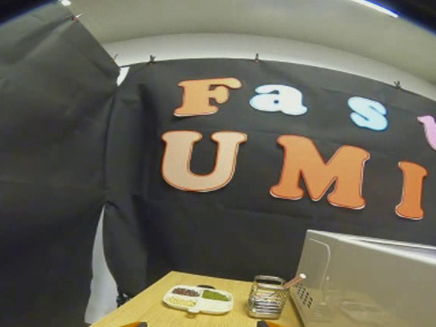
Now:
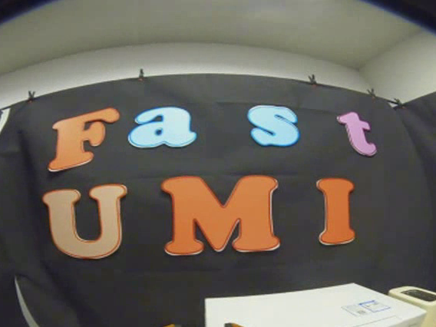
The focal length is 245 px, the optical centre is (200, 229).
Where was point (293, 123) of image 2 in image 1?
[383, 114]
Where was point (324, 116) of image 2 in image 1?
[407, 114]
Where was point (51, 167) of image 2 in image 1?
[176, 112]
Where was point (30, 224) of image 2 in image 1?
[136, 160]
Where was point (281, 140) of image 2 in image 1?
[373, 125]
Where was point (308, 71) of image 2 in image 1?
[394, 78]
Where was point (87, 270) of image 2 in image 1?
[186, 204]
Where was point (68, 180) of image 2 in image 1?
[190, 124]
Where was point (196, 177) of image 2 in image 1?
[307, 138]
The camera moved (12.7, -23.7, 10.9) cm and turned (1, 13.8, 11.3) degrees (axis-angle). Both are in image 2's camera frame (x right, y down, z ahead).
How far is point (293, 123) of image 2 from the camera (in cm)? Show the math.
In image 1: (383, 114)
Lens distortion: too large to triangulate
Depth: about 80.7 cm
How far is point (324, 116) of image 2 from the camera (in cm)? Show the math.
In image 1: (407, 114)
Lens distortion: too large to triangulate
Depth: about 81.5 cm
